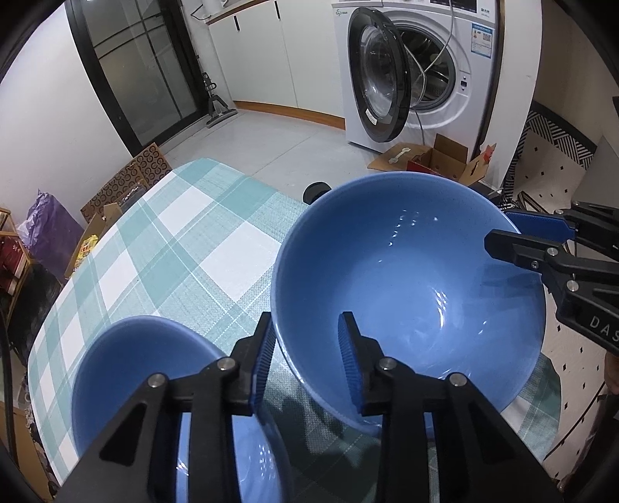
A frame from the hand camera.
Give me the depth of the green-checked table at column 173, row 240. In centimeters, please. 28.2 cm
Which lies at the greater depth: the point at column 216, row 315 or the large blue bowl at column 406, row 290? the point at column 216, row 315
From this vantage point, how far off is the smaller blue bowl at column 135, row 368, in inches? 4.8 in
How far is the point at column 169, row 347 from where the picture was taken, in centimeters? 11.7 cm
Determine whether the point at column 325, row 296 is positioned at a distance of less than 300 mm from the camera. yep
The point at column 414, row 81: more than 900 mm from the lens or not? nope
